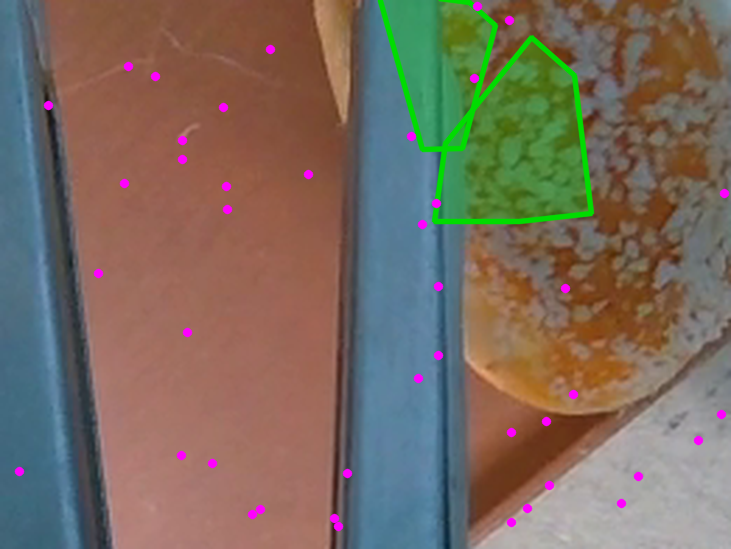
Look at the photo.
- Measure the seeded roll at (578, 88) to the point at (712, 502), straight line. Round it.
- 0.10 meters
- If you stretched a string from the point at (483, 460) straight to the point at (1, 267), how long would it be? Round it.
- 0.13 meters
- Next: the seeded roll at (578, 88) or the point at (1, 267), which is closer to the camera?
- The point at (1, 267)
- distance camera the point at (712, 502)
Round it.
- 0.20 meters
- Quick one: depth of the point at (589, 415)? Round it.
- 0.19 meters
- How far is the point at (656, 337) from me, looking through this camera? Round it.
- 0.16 meters
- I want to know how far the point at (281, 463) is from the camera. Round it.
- 0.19 meters
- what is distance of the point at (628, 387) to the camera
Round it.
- 0.17 meters
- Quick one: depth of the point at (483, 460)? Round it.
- 0.20 meters
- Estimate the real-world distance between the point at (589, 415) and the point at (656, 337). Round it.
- 0.03 meters
